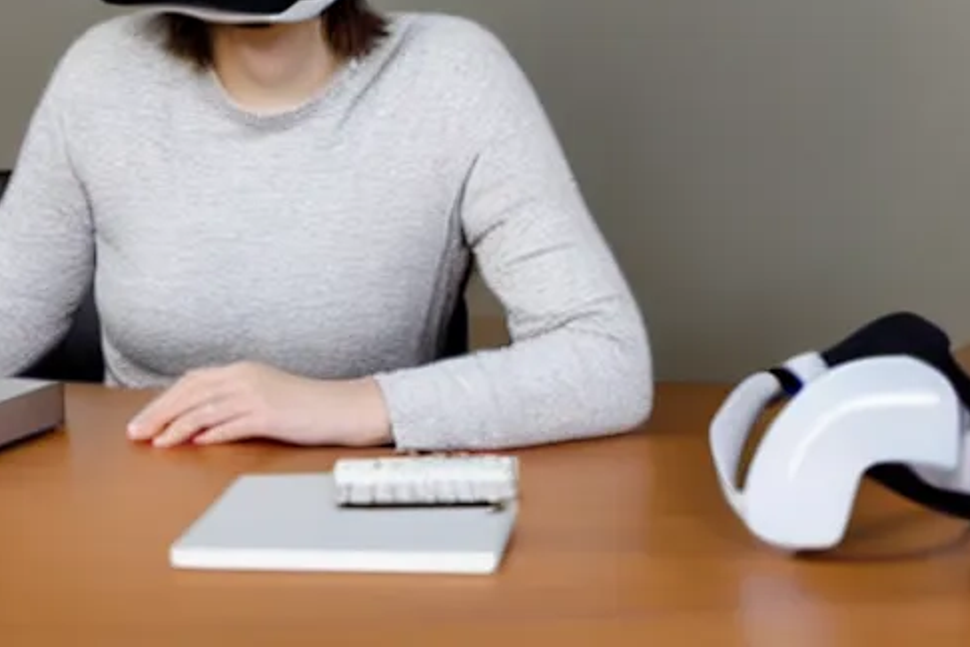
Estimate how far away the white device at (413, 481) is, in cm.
87.5
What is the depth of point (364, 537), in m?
0.81
